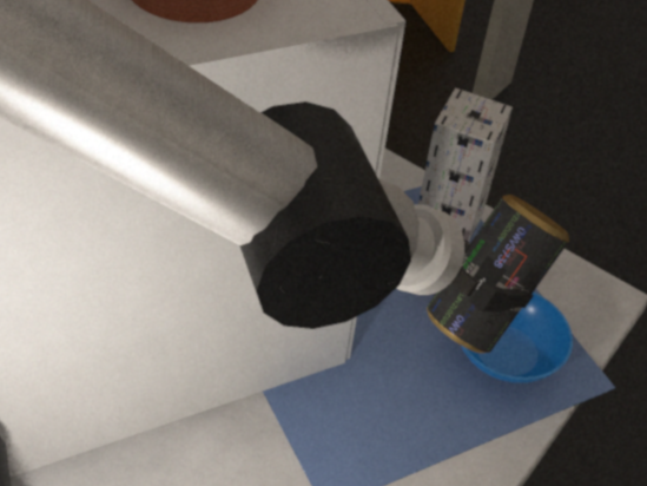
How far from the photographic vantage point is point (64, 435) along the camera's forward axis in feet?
3.012

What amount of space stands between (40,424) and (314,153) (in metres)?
0.456

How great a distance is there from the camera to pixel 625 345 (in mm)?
1995

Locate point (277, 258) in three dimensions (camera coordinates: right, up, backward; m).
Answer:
(-0.026, -0.009, -0.547)

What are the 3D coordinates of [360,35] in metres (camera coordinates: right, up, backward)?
(0.028, 0.156, -0.725)

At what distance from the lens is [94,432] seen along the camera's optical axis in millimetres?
935

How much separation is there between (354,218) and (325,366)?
514mm

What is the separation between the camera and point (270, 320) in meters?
0.932

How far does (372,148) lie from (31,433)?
1.331ft

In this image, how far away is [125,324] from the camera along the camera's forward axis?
2.768 feet

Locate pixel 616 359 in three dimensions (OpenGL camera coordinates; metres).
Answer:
(0.609, -0.241, -1.968)

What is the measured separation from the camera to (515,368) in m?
1.054

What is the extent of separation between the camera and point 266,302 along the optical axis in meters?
0.572

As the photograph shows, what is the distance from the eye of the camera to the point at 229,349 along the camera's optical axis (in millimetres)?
936

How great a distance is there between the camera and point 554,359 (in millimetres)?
1048
